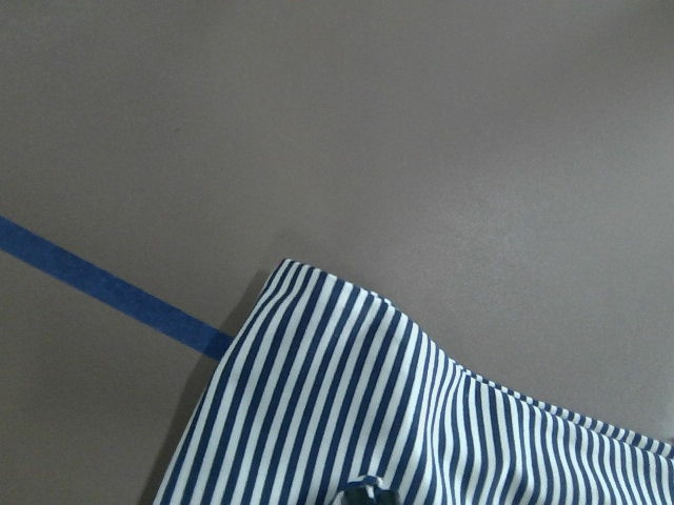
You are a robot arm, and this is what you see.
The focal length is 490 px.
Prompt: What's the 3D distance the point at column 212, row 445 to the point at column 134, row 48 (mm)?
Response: Measured point to point, the point at column 212, row 445 and the point at column 134, row 48 are 156 mm apart.

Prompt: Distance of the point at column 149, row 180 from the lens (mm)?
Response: From where the picture was taken, the point at column 149, row 180 is about 188 mm away.

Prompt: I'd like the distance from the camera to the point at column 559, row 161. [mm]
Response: The camera sees the point at column 559, row 161 at a depth of 245 mm.

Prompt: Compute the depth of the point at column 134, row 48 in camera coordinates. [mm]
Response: Judging by eye, the point at column 134, row 48 is 197 mm from the camera.

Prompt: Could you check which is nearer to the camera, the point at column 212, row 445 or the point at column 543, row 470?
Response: Of the point at column 543, row 470 and the point at column 212, row 445, the one nearer the lens is the point at column 212, row 445.

